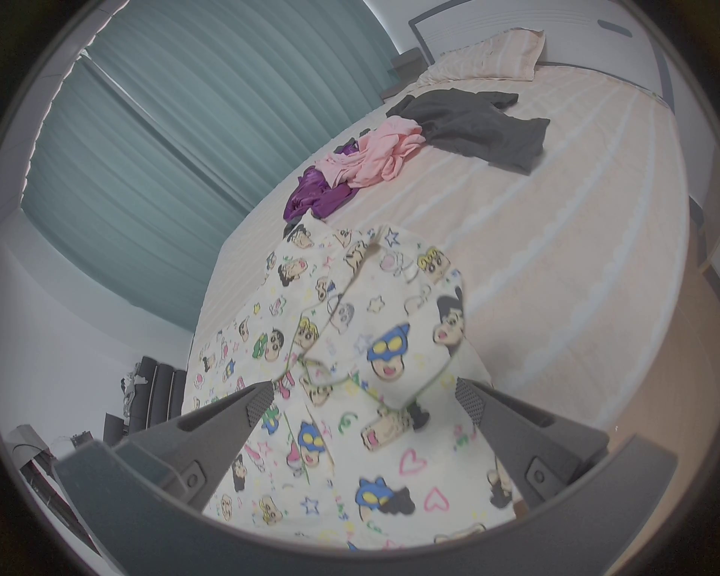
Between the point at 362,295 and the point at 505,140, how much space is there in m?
0.297

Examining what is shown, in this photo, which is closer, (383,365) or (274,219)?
(383,365)

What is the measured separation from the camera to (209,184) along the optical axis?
1.104 metres

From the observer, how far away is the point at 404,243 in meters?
0.231

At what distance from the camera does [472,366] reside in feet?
0.444

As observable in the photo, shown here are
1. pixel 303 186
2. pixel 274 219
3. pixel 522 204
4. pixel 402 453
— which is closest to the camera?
pixel 402 453

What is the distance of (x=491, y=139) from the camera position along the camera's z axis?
8.36 inches

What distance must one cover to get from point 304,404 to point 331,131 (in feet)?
5.476

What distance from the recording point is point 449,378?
140 mm

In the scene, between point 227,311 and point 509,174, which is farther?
point 227,311

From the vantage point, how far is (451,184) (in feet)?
0.849

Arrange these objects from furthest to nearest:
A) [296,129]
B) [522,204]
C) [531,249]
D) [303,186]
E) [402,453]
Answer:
[296,129]
[303,186]
[522,204]
[531,249]
[402,453]

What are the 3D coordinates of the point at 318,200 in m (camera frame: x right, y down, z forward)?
(-0.087, -0.189, 0.395)

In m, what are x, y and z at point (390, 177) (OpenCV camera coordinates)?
(0.062, -0.222, 0.354)

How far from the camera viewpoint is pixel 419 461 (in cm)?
11.4

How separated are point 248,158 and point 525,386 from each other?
1.686 metres

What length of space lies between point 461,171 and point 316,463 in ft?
1.417

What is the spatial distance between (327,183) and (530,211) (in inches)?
16.09

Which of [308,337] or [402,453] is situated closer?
[402,453]

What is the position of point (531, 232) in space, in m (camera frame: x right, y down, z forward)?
(0.183, -0.060, 0.159)

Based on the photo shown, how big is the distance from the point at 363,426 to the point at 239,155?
163.9cm

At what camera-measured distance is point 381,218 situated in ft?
1.017

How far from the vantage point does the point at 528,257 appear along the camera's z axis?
0.152 m
